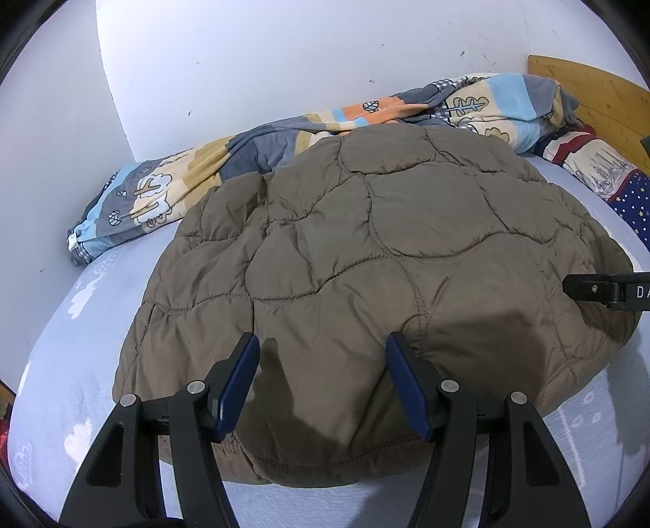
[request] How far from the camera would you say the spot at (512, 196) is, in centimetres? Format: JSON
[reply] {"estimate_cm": 14.7}
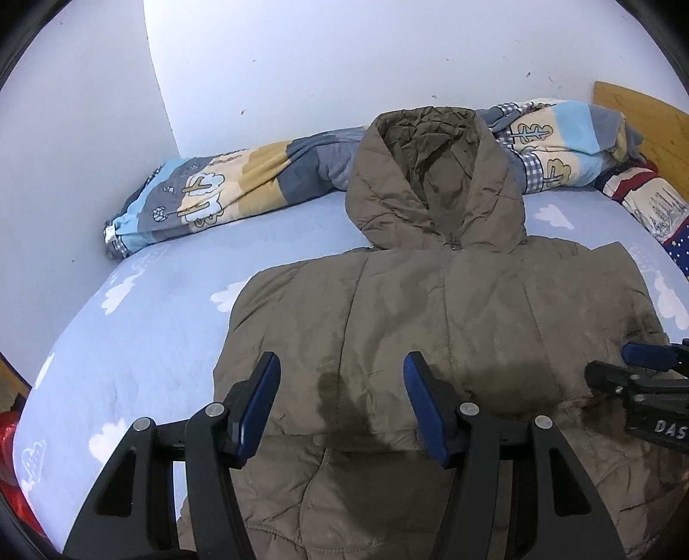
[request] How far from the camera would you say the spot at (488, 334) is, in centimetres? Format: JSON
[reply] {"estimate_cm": 15.2}
